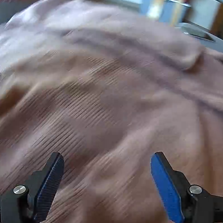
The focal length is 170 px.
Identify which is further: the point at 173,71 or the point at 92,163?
the point at 173,71

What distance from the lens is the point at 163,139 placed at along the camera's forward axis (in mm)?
159

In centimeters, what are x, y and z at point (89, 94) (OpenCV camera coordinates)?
(-2.3, -1.8, 17.9)

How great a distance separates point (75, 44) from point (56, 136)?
0.141 m

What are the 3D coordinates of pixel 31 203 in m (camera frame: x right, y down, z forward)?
(-0.034, 0.041, 0.062)

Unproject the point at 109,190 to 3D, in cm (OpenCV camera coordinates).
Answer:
(-0.2, 6.2, 12.6)

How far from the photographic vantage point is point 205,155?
152mm

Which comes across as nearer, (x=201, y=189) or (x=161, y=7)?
(x=201, y=189)

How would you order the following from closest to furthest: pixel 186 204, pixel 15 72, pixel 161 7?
pixel 186 204 < pixel 15 72 < pixel 161 7

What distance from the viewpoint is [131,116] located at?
174 millimetres

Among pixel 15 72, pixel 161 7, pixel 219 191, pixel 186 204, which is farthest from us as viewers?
pixel 161 7

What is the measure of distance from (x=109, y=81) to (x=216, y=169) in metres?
0.152

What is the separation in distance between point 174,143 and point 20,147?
145mm

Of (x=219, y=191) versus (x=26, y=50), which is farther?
(x=26, y=50)

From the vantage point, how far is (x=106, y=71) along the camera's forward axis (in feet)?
0.664

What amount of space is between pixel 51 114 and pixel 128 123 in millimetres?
76

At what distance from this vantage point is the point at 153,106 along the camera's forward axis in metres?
0.184

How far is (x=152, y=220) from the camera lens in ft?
0.375

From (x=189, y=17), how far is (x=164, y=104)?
2.354 meters

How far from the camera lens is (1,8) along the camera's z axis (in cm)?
46.8

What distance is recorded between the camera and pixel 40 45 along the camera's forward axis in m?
0.228

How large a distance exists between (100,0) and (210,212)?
2739mm

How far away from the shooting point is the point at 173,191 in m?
0.073
